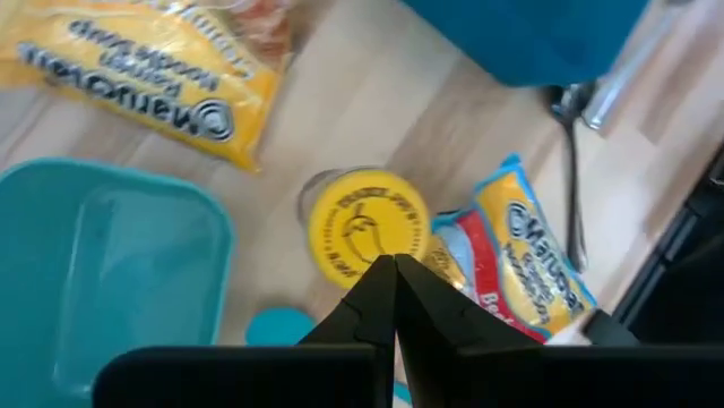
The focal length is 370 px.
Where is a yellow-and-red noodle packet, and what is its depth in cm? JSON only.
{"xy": [531, 252], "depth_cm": 22.4}
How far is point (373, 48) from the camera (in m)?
0.24
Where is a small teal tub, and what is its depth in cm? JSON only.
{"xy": [108, 266], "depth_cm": 21.5}
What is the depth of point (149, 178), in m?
0.17
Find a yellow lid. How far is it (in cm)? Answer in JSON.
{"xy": [364, 224], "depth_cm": 13.8}
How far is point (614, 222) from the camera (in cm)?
30.0
